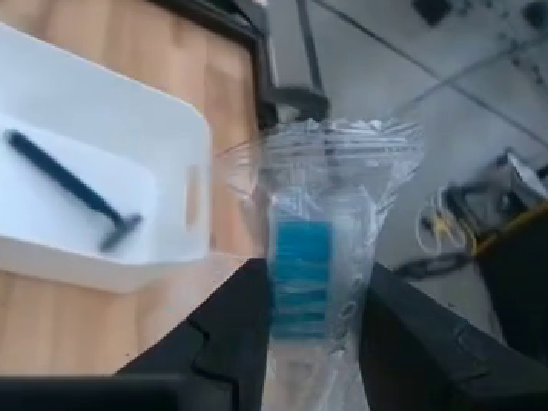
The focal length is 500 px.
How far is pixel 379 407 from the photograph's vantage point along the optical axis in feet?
0.285

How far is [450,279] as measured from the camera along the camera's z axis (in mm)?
2190

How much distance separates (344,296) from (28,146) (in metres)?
0.335

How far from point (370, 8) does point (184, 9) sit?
3.130m

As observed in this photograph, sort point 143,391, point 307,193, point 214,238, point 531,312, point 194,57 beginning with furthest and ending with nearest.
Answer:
point 531,312, point 194,57, point 214,238, point 307,193, point 143,391

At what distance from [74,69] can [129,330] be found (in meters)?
0.190

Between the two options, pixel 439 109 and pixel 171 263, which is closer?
pixel 171 263

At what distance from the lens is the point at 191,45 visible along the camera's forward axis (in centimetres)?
55.7

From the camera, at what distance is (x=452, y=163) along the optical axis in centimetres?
295.1

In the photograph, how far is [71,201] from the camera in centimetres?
37.2

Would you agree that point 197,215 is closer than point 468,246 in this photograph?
Yes

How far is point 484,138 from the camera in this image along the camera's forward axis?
11.349 feet

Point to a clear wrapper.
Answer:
(304, 246)

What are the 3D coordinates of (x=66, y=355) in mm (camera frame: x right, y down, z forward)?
(-134, 97, 323)

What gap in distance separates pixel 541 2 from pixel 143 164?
18.315 feet

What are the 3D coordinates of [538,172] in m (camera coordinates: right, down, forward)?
(1.707, -0.215, 3.206)

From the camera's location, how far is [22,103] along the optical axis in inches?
14.49

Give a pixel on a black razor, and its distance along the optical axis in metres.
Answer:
(74, 190), 0.365 metres

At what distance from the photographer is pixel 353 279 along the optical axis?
3.68 inches
